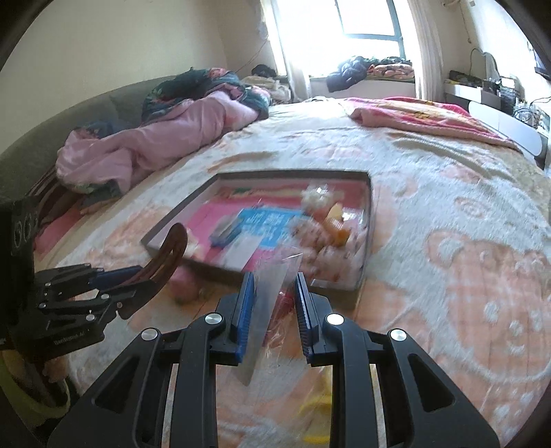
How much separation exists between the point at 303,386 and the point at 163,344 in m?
0.12

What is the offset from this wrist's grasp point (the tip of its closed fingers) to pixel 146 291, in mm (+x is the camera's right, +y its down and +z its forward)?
(-107, 18, 18)

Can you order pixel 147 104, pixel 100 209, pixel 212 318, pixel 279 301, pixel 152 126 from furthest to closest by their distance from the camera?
pixel 147 104 → pixel 152 126 → pixel 100 209 → pixel 279 301 → pixel 212 318

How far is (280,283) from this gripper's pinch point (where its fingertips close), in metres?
0.01

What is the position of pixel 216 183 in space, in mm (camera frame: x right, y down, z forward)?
(-118, -90, 426)

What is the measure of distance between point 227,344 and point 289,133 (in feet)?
2.46

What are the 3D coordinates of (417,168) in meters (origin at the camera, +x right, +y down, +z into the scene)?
(0.303, -0.121, 0.357)

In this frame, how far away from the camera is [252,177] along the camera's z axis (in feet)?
1.32

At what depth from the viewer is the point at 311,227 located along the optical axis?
236 mm

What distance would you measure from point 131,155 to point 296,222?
0.76 metres

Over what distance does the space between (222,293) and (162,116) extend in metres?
0.82

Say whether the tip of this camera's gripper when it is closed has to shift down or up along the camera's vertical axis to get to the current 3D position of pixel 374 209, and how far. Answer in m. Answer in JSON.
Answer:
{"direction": "up", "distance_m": 0.063}

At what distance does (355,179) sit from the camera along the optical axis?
0.32 metres

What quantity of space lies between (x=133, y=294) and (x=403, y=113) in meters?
1.02

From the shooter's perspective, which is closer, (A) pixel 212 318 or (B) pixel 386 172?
(A) pixel 212 318

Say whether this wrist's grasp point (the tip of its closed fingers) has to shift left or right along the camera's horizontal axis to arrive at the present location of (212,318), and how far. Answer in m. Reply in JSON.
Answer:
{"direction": "left", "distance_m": 0.025}

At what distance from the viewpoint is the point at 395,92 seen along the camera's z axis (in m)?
1.89

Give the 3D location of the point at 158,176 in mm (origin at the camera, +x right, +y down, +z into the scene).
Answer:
(-408, -176, 658)

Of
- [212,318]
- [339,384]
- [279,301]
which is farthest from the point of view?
[279,301]

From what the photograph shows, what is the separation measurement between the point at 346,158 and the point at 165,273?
42.9 cm

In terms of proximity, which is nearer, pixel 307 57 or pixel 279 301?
pixel 279 301

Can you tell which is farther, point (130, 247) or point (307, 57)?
point (307, 57)

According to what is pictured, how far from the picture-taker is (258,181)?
1.315ft

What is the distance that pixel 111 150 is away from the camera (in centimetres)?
61.6

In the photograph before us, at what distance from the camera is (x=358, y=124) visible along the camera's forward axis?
64.5cm

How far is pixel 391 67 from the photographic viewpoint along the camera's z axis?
1.75m

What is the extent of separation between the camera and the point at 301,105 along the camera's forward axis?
1.39 metres
